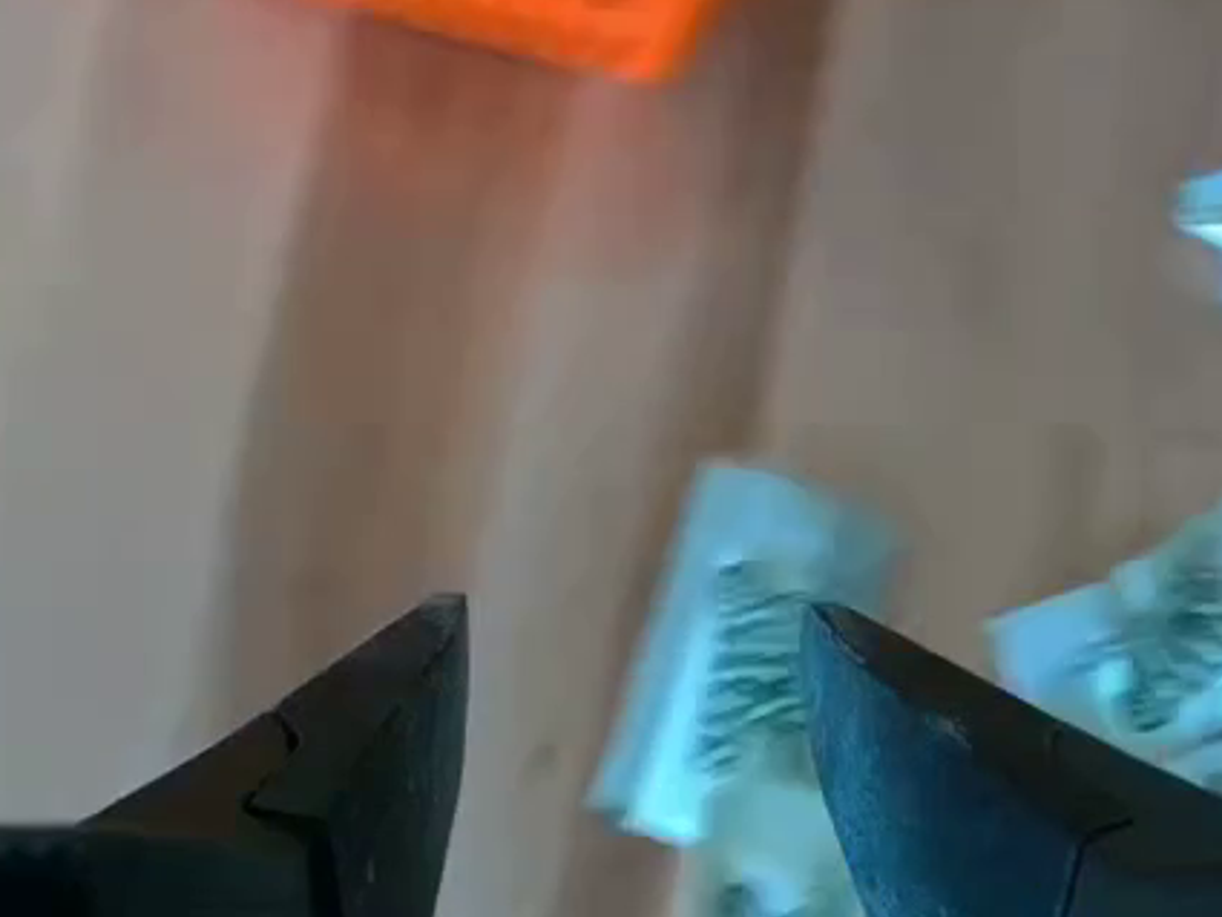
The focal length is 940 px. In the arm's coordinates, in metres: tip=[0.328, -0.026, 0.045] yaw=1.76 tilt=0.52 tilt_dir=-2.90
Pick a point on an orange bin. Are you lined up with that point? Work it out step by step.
Orange bin: at (611, 18)
Where the gripper would land: (632, 649)
Gap right in the image ≈ -0.004 m
Gap up in the image ≈ 0.090 m
Image right, in the arm's axes = (cos(yaw), sin(yaw)) = (cos(1.76), sin(1.76)) = (-0.188, 0.982)
Image up, in the arm's axes = (-sin(yaw), cos(yaw)) = (-0.982, -0.188)
Move = gap right × image right + gap up × image up = -0.004 × (-0.188, 0.982) + 0.090 × (-0.982, -0.188) = (-0.088, -0.021) m
New position = tip + move = (0.328, -0.026) + (-0.088, -0.021) = (0.240, -0.047) m
Length of the move = √((-0.088)² + (-0.021)²) = 0.090 m
Lined up (within 0.02 m)? 0.090 ≥ 0.02, so no
